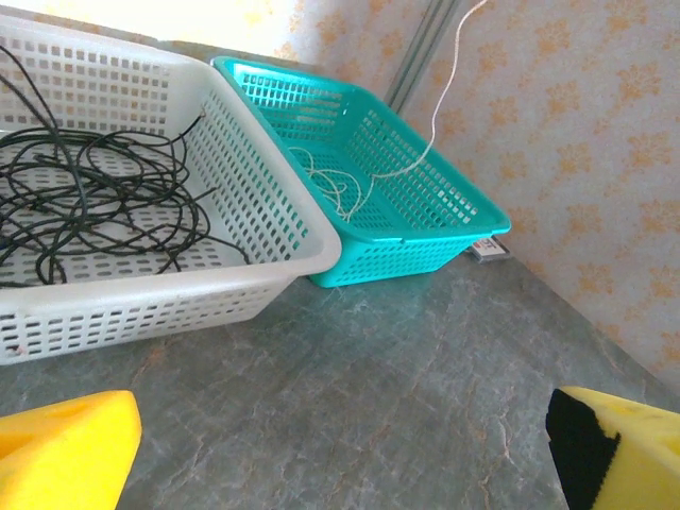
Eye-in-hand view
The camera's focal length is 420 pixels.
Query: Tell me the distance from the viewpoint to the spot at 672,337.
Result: 58.6 centimeters.
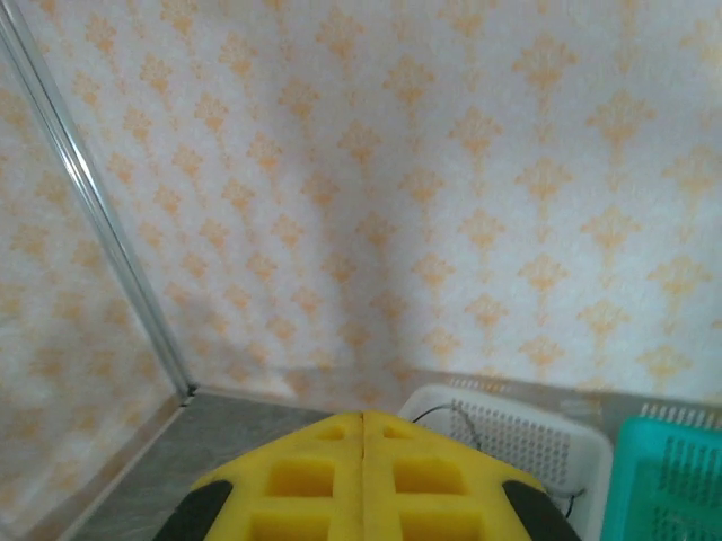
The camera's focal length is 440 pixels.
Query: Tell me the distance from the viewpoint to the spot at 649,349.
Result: 54.8 centimeters.
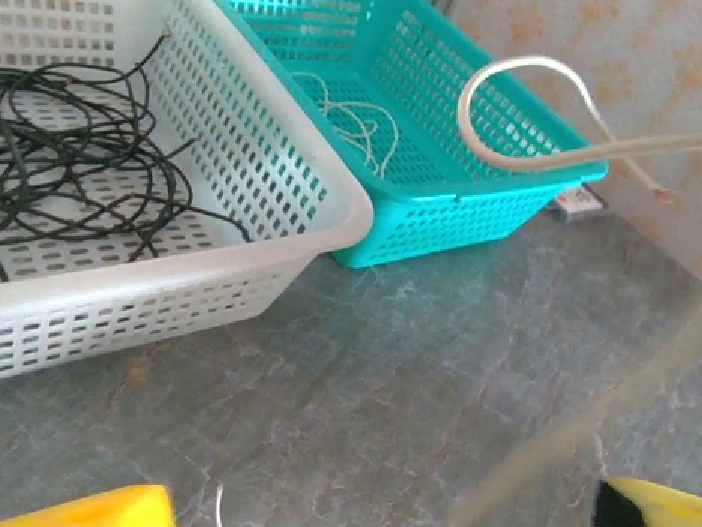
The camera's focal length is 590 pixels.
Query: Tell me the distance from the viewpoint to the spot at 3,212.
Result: 37.2 centimeters.
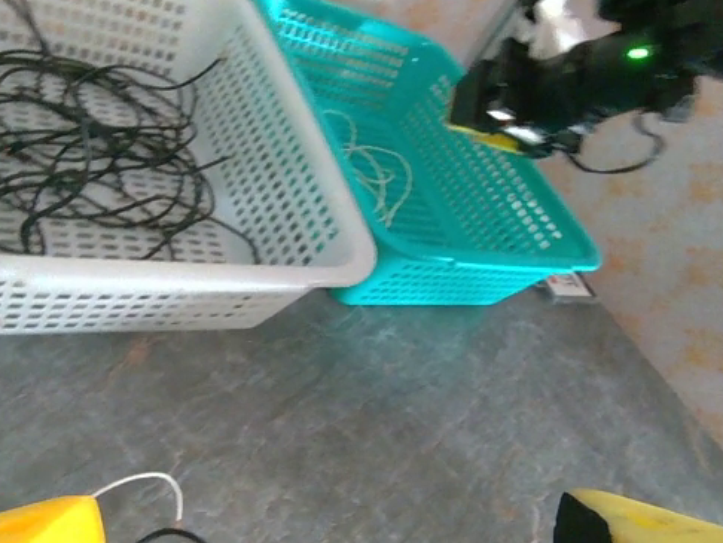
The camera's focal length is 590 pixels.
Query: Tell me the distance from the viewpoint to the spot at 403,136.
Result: 71.4 centimeters.
